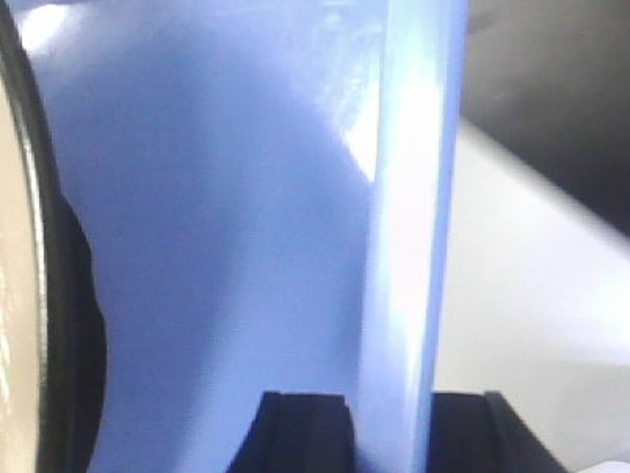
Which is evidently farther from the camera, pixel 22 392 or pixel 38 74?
pixel 38 74

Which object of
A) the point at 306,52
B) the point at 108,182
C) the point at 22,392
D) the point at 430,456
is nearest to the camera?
the point at 430,456

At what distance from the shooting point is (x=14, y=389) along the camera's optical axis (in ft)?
0.487

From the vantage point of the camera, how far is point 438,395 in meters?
0.101

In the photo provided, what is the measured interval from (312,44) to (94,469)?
11.5cm

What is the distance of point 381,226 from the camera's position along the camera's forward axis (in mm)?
111

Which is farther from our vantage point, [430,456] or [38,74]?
[38,74]

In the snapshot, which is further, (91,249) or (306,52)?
(91,249)

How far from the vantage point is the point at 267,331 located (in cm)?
16.9

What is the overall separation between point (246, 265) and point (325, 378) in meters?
0.030

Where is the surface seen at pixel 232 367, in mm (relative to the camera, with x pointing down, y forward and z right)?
(29, 177, -18)

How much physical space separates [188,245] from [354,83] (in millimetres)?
56

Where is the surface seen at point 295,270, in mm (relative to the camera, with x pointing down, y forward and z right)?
(7, 164, -4)

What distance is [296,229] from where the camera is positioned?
0.533 feet

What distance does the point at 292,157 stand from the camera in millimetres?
161

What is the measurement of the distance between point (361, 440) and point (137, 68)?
0.123 m

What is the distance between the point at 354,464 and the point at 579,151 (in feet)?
0.949

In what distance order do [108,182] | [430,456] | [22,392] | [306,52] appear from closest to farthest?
[430,456]
[22,392]
[306,52]
[108,182]

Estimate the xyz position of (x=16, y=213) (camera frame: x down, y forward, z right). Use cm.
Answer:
(-0.4, 15.0, -5.4)

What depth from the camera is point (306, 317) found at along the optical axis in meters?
0.166

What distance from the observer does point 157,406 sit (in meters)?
0.192

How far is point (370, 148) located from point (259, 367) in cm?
5.5

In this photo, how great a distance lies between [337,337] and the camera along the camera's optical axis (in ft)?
0.546
